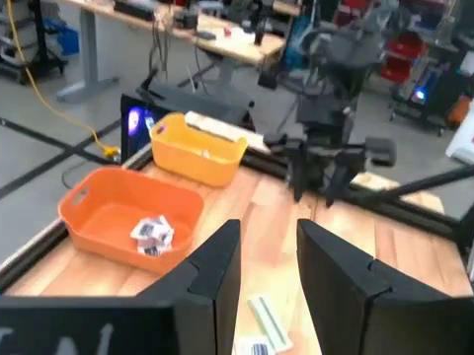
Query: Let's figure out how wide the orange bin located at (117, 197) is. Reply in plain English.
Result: Measured across, the orange bin located at (117, 197) comes to 21.5 cm.
